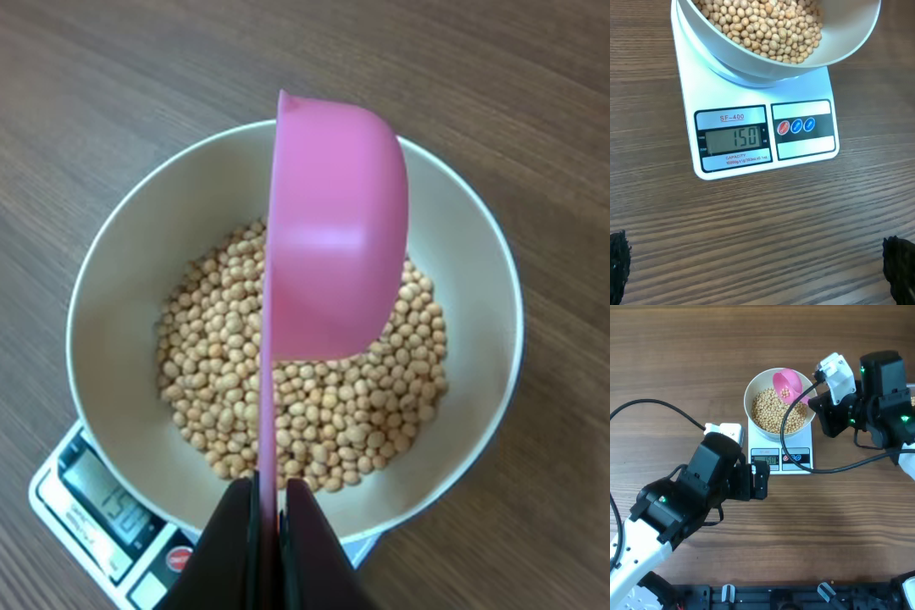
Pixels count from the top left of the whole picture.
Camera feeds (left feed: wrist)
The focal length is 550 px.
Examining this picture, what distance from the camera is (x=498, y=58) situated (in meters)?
0.36

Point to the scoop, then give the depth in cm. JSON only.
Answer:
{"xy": [338, 220], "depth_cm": 10.4}

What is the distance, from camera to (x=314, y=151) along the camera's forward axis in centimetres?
10.7

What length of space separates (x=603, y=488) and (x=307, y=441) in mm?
142

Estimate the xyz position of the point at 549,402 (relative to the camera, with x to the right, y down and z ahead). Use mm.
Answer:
(120, 48, 277)

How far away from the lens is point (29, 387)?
0.31 m

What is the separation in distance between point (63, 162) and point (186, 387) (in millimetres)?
220

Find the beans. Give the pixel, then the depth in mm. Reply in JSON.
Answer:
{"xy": [226, 390], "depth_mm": 234}

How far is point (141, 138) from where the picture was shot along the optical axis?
371 millimetres

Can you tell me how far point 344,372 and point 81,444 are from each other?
5.61 inches

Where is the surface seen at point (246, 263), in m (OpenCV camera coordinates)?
(-0.028, -0.019, 0.255)

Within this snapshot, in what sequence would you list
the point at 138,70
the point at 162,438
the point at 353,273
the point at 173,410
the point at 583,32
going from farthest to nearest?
the point at 138,70
the point at 583,32
the point at 173,410
the point at 162,438
the point at 353,273

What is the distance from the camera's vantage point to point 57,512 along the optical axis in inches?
10.58

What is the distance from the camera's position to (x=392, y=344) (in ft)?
0.81

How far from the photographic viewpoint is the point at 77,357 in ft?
0.68

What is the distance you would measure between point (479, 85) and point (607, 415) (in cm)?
21.0

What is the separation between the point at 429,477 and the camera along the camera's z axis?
0.19m

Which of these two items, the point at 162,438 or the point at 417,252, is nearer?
the point at 162,438

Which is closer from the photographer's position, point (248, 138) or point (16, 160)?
point (248, 138)
